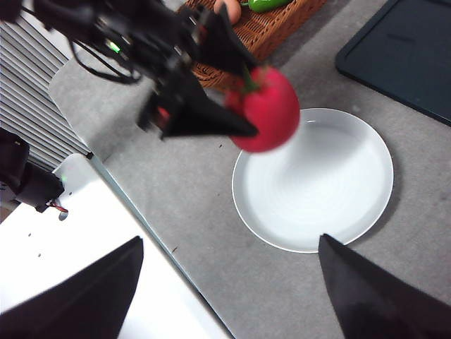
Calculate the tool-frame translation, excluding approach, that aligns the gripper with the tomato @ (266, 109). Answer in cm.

3.0 centimetres right, 2.1 centimetres up

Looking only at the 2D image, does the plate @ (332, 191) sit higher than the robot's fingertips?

yes

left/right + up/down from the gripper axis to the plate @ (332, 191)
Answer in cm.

11.7 centimetres right, 8.6 centimetres down

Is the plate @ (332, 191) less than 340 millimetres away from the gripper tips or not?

yes

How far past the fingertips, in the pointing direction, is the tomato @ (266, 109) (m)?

0.169 metres

